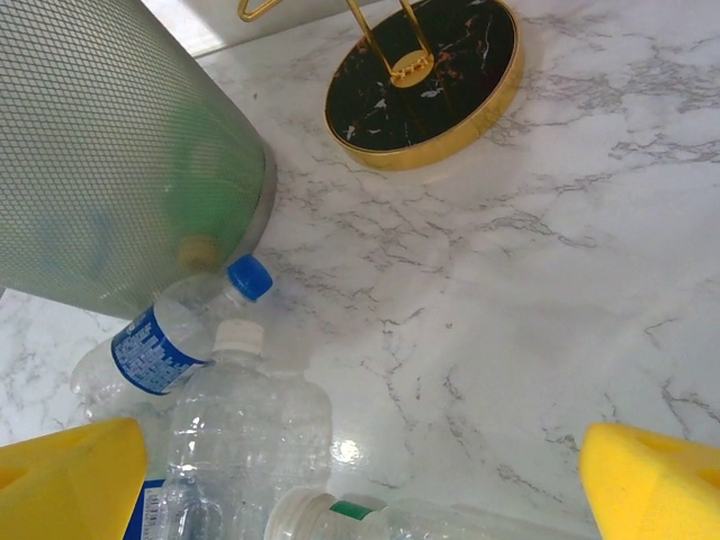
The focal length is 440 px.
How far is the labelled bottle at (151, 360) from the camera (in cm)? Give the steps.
Actual size ≈ 15.8 cm
Opposite edges: (86, 413), (264, 269)
Size in pixels = √((264 - 86)² + (413 - 269)²) = 229 px
Depth = focal length × actual size / size in pixels = 440 × 15.8 / 229 = 30.4 cm
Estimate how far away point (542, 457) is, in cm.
20.9
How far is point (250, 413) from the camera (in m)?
0.263
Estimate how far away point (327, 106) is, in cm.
36.2
